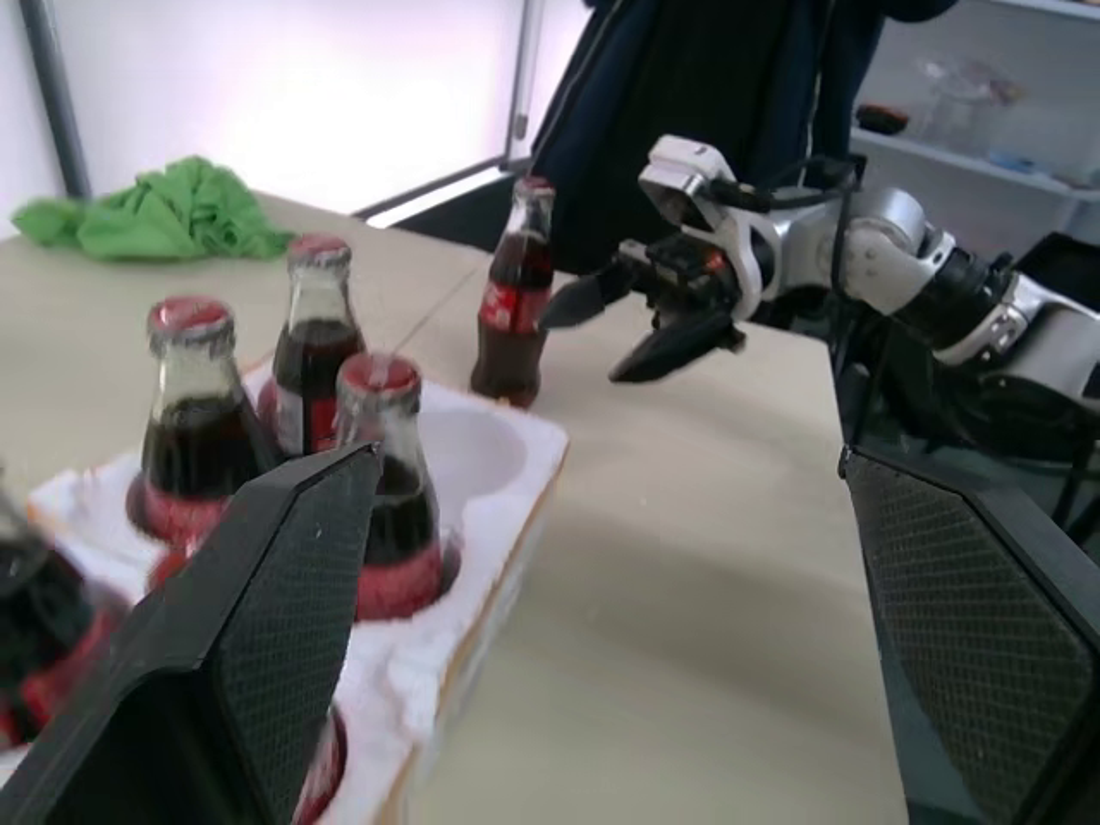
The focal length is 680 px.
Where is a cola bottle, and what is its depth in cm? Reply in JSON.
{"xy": [380, 385], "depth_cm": 23.1}
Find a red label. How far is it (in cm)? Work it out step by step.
Position in the image: (509, 310)
Opposite edges: (510, 332), (516, 289)
Size in the image = √((516 − 510)² + (332 − 289)²) = 43 px
Real size ≈ 3.2 cm
Depth = focal length × real size / size in the image = 680 × 3.2 / 43 = 50.6 cm
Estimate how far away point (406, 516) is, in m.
0.250
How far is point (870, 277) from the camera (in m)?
0.393
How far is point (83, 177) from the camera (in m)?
0.962
